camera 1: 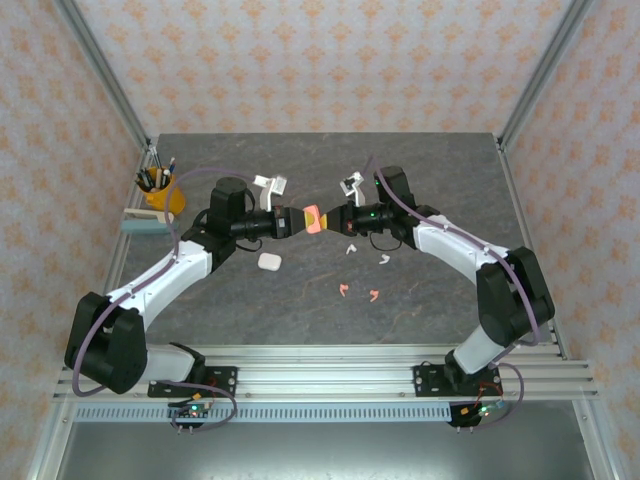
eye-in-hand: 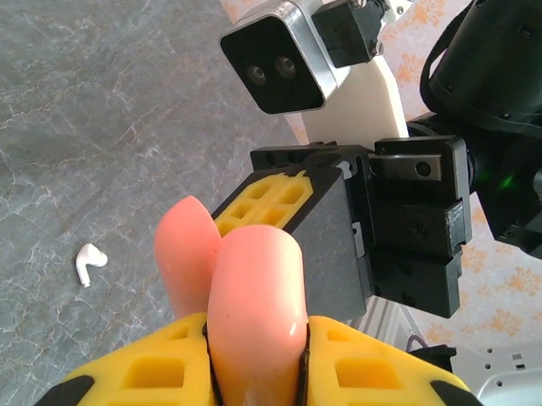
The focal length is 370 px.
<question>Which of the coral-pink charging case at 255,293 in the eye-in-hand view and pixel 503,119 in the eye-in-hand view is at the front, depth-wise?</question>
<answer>the coral-pink charging case at 255,293 in the eye-in-hand view</answer>
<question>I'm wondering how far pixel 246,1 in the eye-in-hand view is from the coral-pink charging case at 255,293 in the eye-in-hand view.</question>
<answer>0.767 m</answer>
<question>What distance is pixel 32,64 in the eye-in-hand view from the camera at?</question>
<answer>0.321 m</answer>
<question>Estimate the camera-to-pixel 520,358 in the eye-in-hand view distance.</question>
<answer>0.391 m</answer>
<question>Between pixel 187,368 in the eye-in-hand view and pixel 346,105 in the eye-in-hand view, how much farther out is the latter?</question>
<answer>0.099 m</answer>
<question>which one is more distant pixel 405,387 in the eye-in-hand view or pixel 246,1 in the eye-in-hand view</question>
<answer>pixel 246,1 in the eye-in-hand view</answer>
